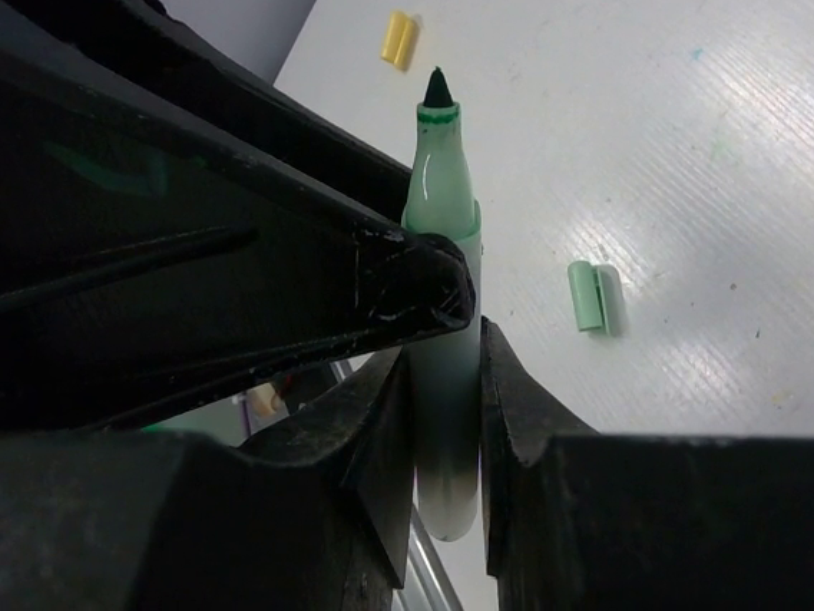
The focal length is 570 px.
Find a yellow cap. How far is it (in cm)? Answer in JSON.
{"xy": [403, 29], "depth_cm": 46.3}
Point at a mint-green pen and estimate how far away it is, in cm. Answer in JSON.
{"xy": [440, 205], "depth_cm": 9.4}
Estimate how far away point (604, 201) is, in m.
0.339
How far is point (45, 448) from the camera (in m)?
0.034
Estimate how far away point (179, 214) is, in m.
0.079
